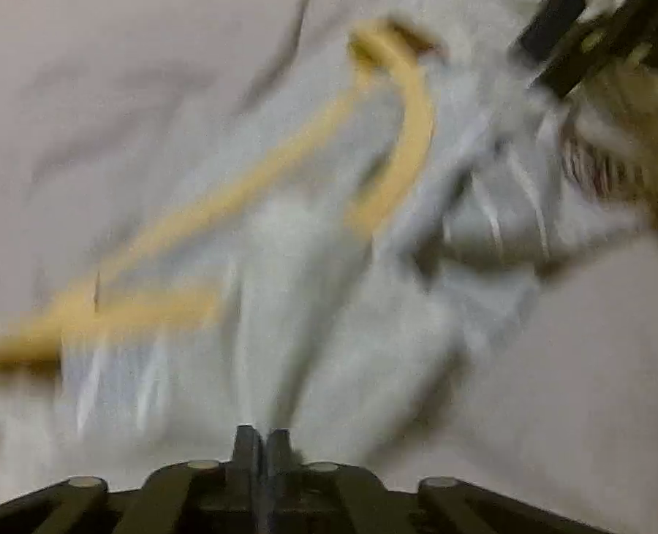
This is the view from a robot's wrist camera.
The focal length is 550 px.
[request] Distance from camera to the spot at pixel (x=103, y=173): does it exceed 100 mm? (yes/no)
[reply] yes
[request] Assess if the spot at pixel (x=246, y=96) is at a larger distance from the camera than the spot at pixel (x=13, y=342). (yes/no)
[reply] yes
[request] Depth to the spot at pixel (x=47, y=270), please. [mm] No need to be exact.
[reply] around 216 mm
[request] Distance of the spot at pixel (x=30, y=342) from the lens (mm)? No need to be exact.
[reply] around 185 mm
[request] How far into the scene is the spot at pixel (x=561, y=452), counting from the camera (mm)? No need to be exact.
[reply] around 180 mm
